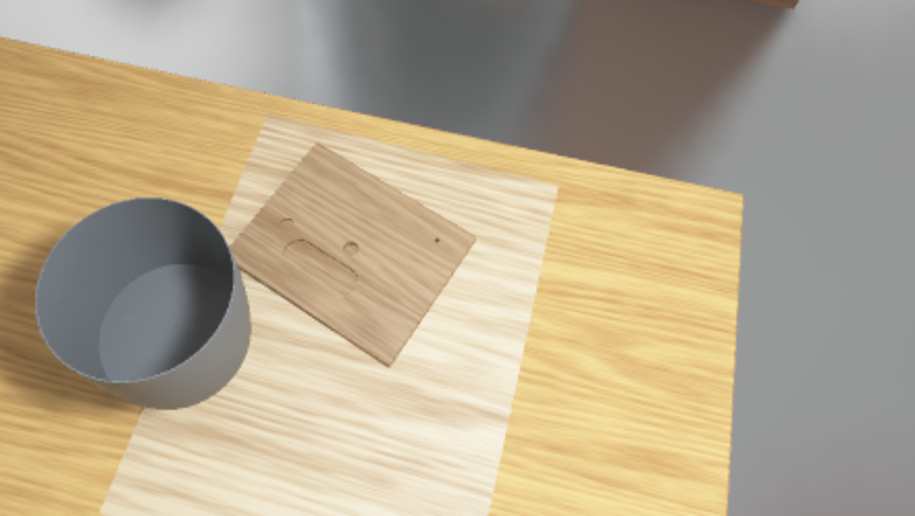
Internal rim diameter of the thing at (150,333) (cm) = 15.3
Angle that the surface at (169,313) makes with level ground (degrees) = 0
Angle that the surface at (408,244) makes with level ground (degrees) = 0
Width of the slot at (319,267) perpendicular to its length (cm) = 3.2
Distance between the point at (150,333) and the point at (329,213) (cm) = 20.2
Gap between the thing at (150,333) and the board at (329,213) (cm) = 1.3
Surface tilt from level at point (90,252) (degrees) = 88
